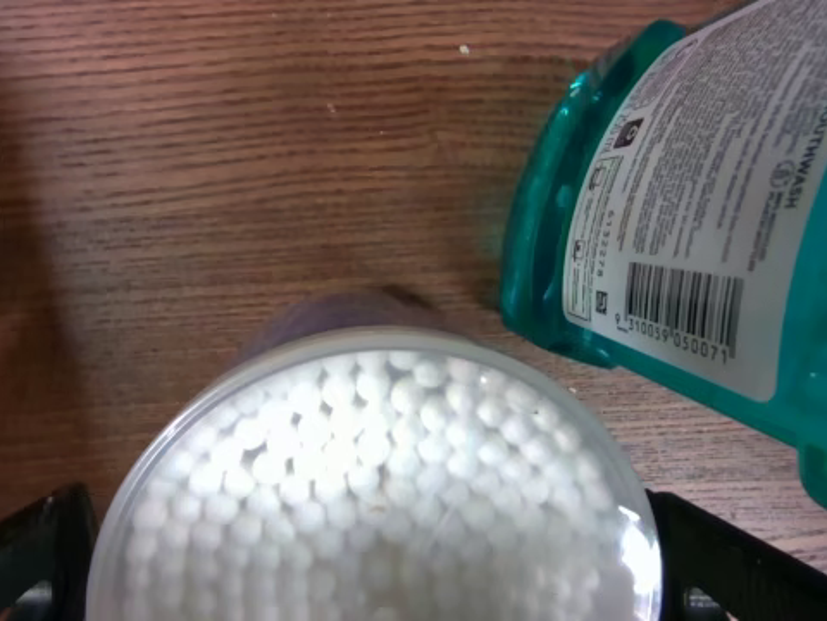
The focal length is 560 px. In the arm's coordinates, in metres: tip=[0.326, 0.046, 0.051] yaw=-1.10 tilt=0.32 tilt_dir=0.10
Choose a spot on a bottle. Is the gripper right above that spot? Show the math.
Bottle: at (717, 264)
Going straight down, the gripper lands at: (376, 514)
Offset right in the picture ≈ 0.040 m
Offset up in the picture ≈ 0.044 m
Picture right, in the arm's axes = (cos(yaw), sin(yaw)) = (cos(-1.10), sin(-1.10)) = (0.454, -0.891)
Picture up, in the arm's axes = (-sin(yaw), cos(yaw)) = (0.891, 0.454)
Move = offset right × picture right + offset up × picture up = 0.040 × (0.454, -0.891) + 0.044 × (0.891, 0.454) = (0.057, -0.016) m
New position = tip + move = (0.326, 0.046) + (0.057, -0.016) = (0.383, 0.030) m
Length of the move = √(0.057² + (-0.016)²) = 0.059 m
Lined up (within 0.02 m)? 0.059 ≥ 0.02, so no
